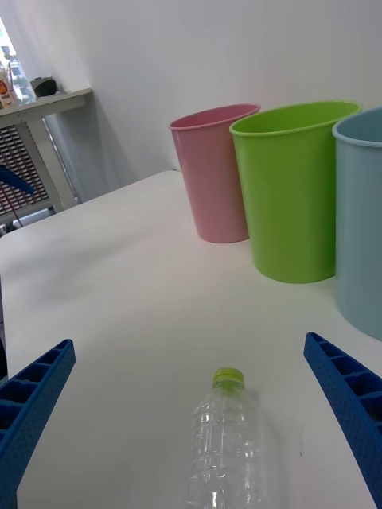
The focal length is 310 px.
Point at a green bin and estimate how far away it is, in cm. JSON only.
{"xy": [286, 170], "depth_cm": 37.2}
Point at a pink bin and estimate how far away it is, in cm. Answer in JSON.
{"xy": [206, 153], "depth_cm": 51.6}
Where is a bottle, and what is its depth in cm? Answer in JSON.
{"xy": [227, 455], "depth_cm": 23.8}
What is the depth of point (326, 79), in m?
0.506
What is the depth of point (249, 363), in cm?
36.4
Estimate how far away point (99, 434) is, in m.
0.329
